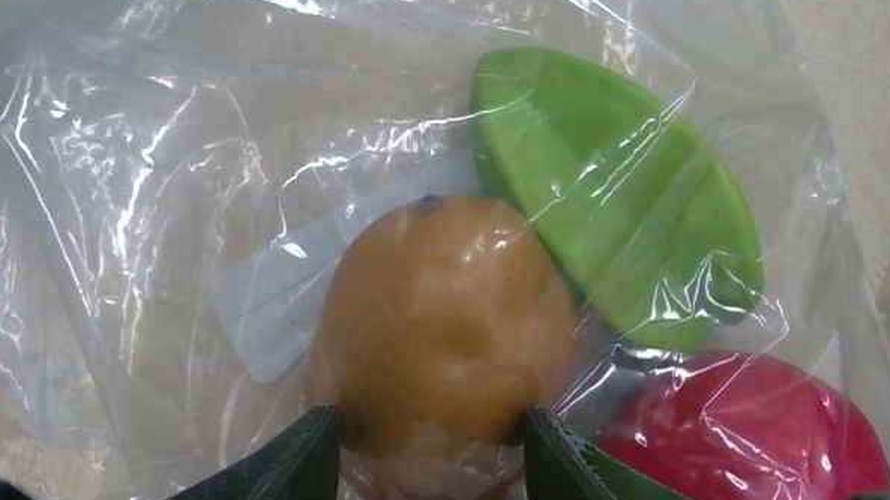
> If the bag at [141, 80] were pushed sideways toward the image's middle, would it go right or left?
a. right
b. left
a
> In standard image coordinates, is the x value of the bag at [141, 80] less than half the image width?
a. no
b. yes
b
